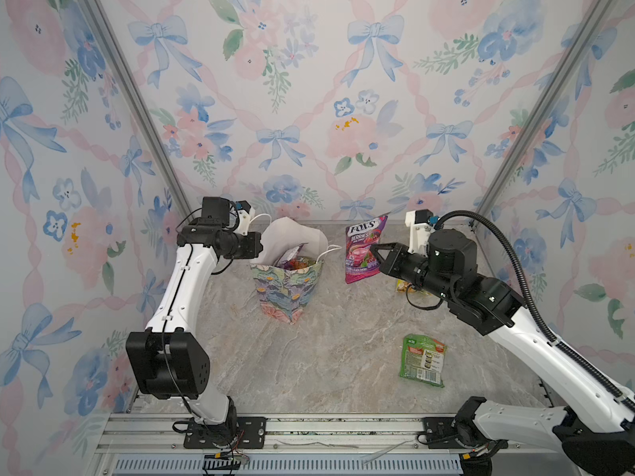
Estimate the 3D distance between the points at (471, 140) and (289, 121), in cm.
61.1
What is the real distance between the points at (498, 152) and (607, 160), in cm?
35.0
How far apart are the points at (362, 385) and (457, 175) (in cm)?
81.0
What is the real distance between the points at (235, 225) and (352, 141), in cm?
52.4
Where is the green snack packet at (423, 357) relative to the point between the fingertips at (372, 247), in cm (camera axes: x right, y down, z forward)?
19.1, 32.2, 20.7
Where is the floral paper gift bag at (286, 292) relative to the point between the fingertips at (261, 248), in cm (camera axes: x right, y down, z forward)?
7.1, 12.4, -1.2
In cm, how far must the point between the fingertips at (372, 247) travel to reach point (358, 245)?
4.4
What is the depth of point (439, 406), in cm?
79.9
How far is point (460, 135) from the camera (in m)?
0.981
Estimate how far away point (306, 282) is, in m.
0.816
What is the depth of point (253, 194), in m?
1.159
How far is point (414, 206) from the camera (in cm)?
121.8
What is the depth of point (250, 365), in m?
0.866
